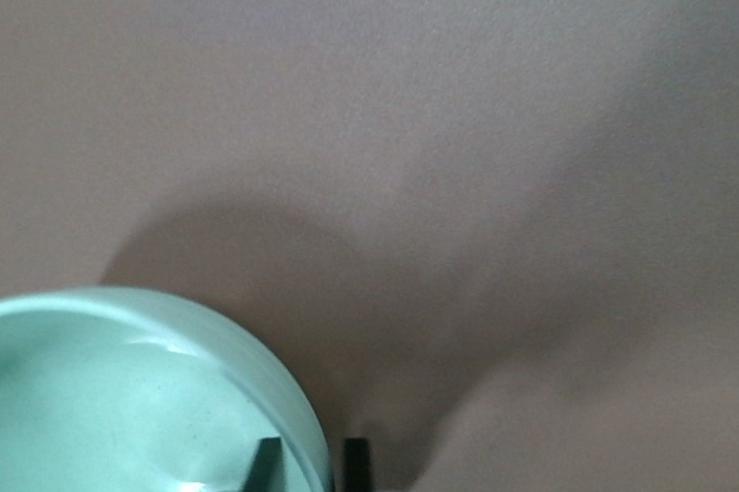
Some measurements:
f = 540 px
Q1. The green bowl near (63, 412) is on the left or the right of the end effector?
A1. Hmm, left.

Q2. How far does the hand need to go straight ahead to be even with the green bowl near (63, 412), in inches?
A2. Around 0.6 in forward.

